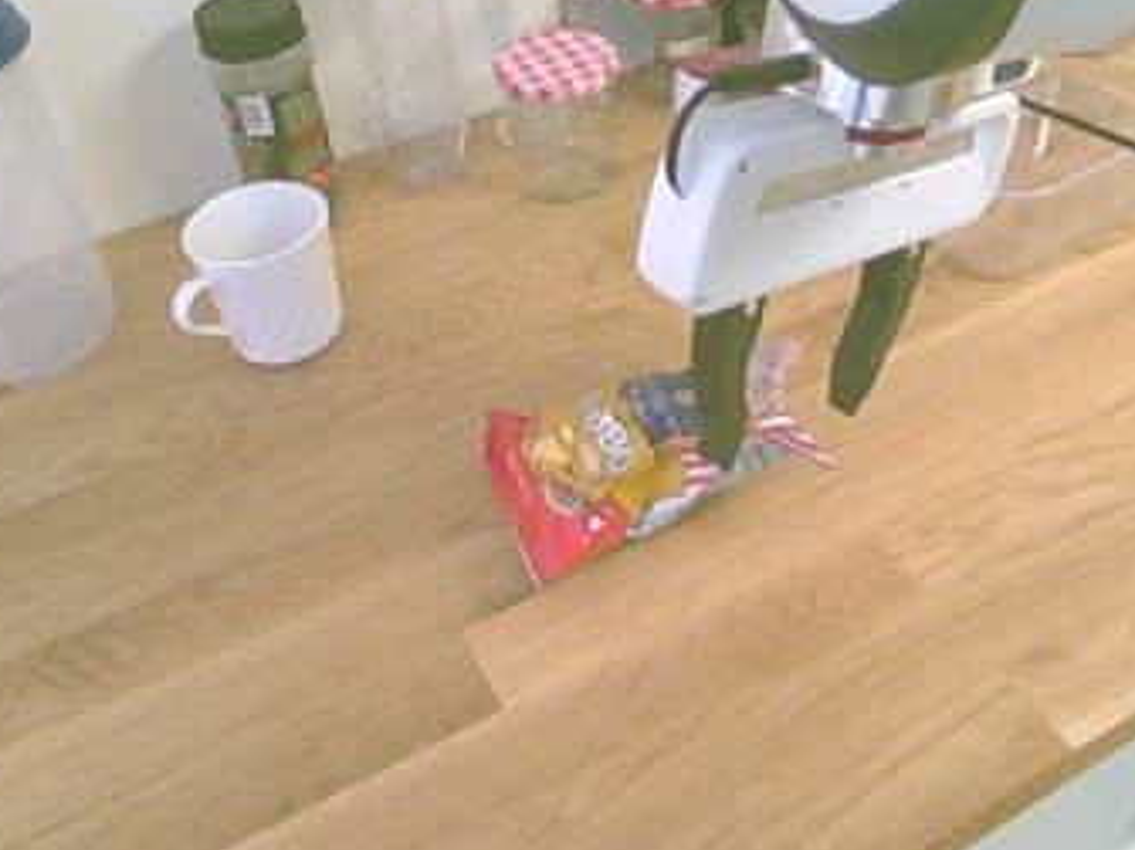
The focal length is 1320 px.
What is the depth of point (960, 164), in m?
0.597
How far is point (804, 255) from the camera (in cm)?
54.8
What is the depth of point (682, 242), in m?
0.507
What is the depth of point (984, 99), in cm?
56.9
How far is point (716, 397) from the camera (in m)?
0.584
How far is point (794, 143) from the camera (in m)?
0.511
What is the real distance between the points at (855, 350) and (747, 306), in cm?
11.3
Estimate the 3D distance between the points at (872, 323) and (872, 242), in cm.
6.6
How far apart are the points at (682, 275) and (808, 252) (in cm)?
6.6
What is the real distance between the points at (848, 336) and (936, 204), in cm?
8.4
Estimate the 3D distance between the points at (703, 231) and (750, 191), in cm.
2.5
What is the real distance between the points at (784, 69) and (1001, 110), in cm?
12.9
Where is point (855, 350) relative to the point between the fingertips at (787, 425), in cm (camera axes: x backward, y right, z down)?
-1.1, 3.4, -3.5
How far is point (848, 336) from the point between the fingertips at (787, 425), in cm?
5.3
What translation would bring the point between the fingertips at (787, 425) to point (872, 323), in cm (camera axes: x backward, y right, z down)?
0.1, 4.0, -4.9
